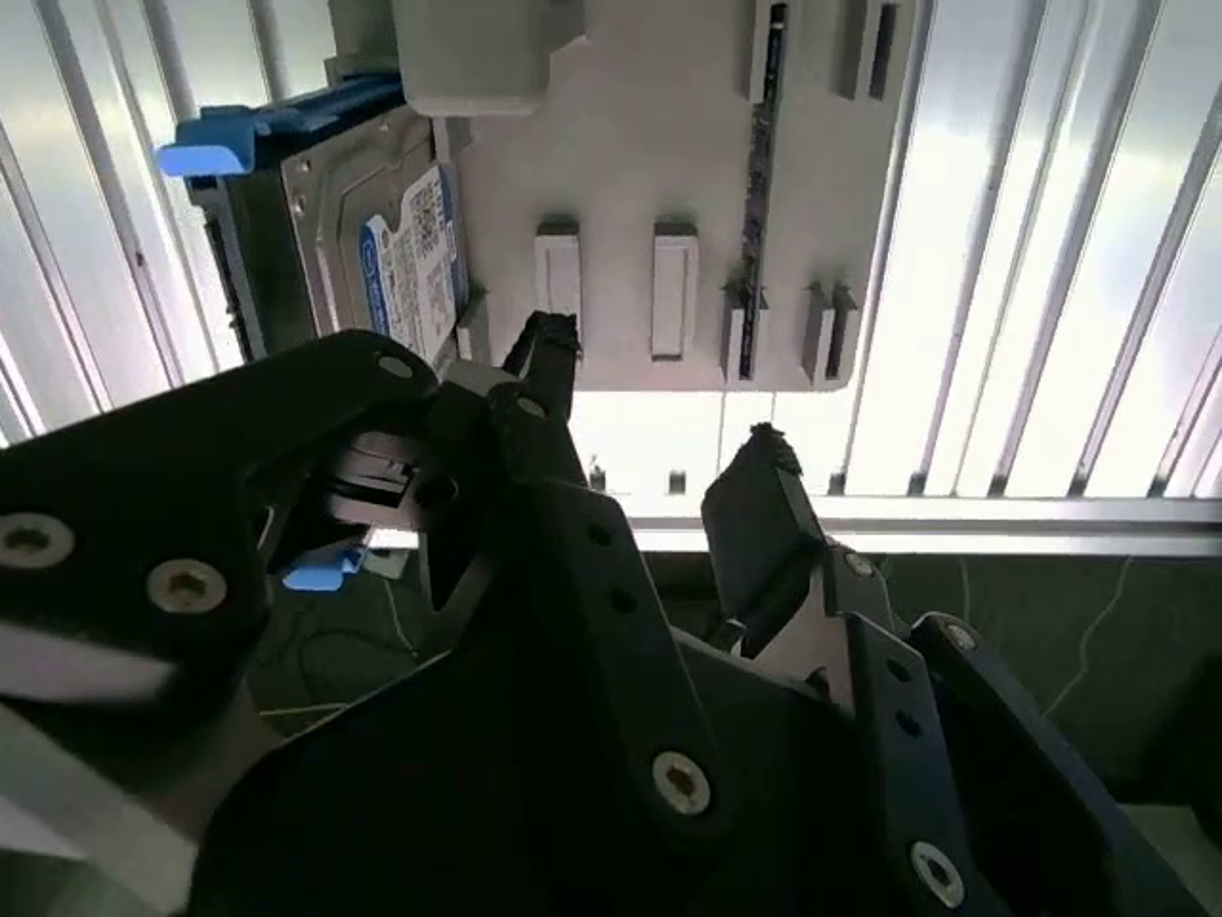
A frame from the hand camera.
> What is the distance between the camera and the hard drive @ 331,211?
17.8 cm
